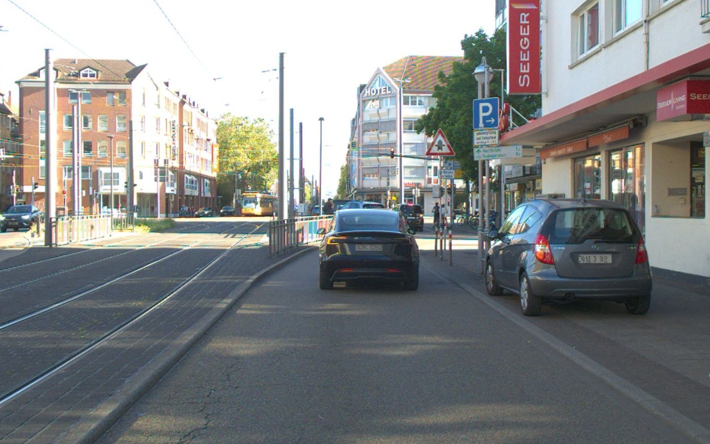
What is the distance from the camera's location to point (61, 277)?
55.5 ft

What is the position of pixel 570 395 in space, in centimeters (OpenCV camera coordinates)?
(178, 137, 676)

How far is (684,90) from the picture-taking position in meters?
12.6

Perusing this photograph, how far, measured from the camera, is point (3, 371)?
7326 mm

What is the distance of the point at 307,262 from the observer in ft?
72.9

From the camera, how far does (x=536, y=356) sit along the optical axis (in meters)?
8.45

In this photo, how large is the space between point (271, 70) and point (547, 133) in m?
10.6

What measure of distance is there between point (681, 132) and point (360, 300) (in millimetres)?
7442

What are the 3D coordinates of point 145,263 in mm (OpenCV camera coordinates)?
(-5380, 1006, 20995)

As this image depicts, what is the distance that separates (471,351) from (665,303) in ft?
16.2

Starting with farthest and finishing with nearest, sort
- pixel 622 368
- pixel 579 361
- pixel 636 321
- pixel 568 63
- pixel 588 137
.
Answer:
pixel 568 63
pixel 588 137
pixel 636 321
pixel 579 361
pixel 622 368

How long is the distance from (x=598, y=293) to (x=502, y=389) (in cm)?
456

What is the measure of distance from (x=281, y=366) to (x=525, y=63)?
19953 millimetres

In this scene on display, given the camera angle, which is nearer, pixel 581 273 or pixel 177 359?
pixel 177 359

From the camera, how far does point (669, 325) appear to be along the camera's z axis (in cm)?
1026

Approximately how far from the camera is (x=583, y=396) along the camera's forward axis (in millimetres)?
6711

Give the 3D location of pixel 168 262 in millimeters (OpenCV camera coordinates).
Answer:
(-4813, 1006, 21040)

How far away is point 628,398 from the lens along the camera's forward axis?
661 cm

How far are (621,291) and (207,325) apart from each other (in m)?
5.52

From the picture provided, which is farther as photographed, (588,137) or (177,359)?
(588,137)

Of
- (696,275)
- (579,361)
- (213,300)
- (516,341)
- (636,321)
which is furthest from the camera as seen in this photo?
(696,275)

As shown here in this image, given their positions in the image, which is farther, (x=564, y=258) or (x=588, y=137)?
(x=588, y=137)

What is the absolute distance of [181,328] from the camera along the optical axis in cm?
976
